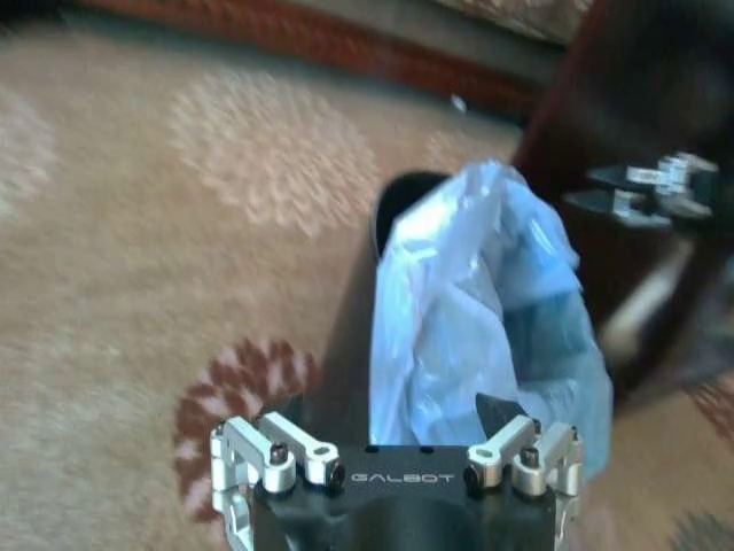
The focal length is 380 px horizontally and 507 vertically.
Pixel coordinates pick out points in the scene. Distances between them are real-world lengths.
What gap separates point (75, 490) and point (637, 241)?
2.716ft

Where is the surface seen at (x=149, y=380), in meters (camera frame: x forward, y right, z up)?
(0.442, -0.266, -0.090)

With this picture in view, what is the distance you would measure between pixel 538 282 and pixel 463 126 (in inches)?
36.84

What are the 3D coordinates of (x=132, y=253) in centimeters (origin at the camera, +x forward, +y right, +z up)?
(52.2, -33.8, 2.8)

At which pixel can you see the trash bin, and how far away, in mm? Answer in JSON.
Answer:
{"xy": [401, 198], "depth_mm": 374}

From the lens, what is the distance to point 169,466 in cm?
40.5

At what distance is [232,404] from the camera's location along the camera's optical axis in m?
0.464

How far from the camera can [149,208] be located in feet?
1.884

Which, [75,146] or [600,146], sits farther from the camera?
[600,146]

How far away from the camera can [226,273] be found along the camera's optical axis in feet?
1.847

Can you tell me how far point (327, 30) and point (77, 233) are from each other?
0.610 metres

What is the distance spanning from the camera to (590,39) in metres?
0.694

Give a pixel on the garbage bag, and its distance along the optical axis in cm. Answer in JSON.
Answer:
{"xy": [482, 311], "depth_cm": 26.1}

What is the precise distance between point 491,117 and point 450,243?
1.221 m

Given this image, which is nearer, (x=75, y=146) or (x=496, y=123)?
(x=75, y=146)

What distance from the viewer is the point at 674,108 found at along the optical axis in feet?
1.978

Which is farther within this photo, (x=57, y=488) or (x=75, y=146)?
(x=75, y=146)

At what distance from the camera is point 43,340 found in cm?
42.0

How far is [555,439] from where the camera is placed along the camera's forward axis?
14.0 cm
